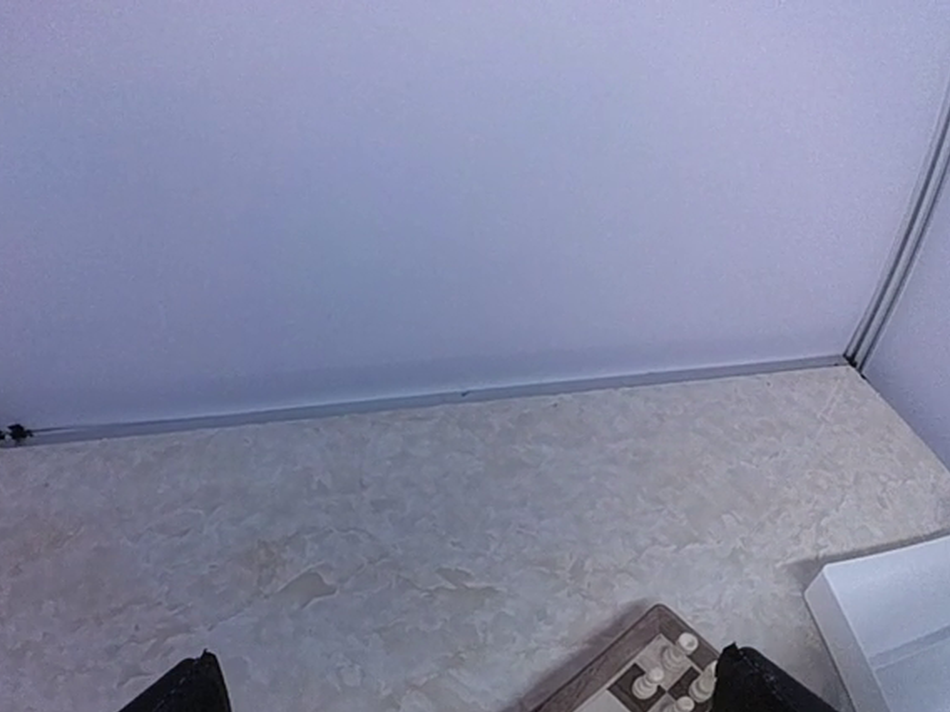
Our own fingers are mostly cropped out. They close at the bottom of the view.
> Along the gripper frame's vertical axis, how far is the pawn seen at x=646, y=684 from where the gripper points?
22.6 cm down.
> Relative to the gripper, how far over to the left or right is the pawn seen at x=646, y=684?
12.0 cm to the right.
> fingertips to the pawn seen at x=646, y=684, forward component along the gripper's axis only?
16.2 cm.
